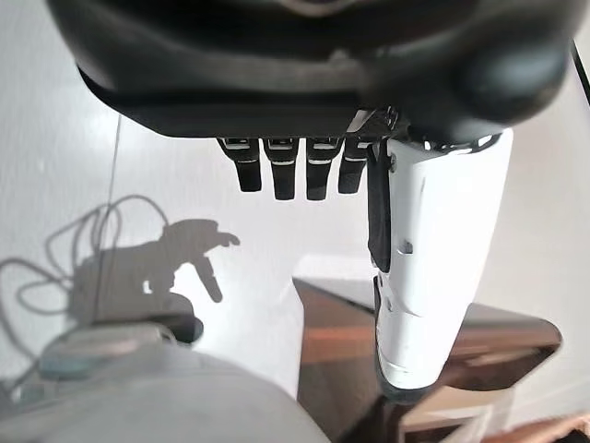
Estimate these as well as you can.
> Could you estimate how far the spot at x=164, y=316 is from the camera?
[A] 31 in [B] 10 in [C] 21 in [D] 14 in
C
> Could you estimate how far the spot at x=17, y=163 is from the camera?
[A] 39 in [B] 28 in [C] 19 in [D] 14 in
C
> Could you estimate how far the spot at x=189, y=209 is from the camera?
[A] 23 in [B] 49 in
A
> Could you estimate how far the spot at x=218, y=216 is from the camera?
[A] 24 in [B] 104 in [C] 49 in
A
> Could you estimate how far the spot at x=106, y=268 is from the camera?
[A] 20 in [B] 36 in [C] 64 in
A
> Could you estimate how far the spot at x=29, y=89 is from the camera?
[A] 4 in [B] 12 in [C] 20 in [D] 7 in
C
